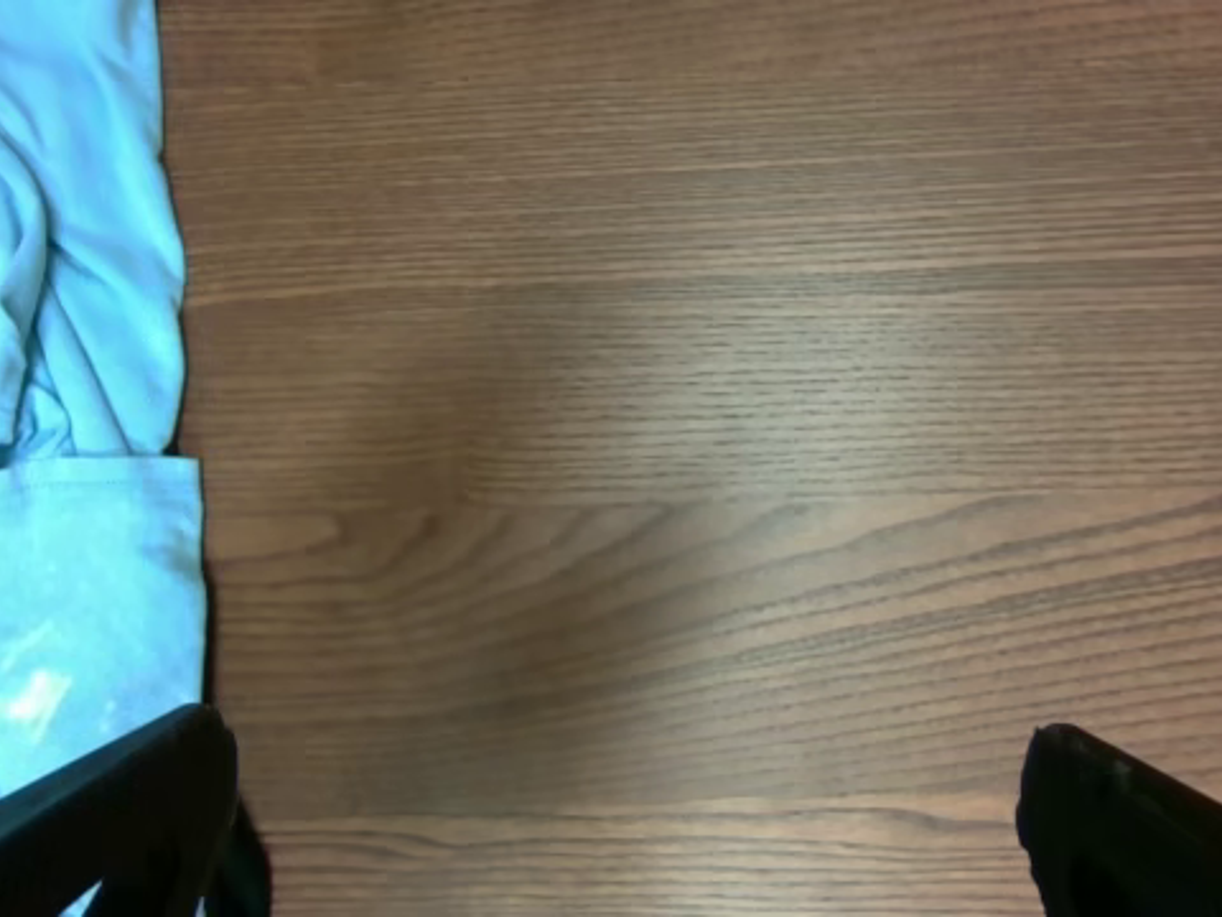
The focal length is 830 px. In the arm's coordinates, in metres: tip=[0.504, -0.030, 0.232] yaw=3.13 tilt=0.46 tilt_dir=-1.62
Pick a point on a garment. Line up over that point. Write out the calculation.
Garment: pixel (11, 607)
Spot straight below the gripper: (622, 548)
Gap right in the image ≈ -0.224 m
Gap up in the image ≈ -0.021 m
Image right, in the arm's axes = (cos(yaw), sin(yaw)) = (cos(3.13), sin(3.13)) = (-1.000, 0.012)
Image up, in the arm's axes = (-sin(yaw), cos(yaw)) = (-0.012, -1.000)
Move = gap right × image right + gap up × image up = -0.224 × (-1.000, 0.012) + (-0.021) × (-0.012, -1.000) = (0.224, 0.018) m
Target = tip + move = (0.504, -0.030) + (0.224, 0.018) = (0.728, -0.012) m
Distance to move = √(0.224² + 0.018²) = 0.225 m
Lined up already (within 0.02 m)? 0.225 ≥ 0.02, so no
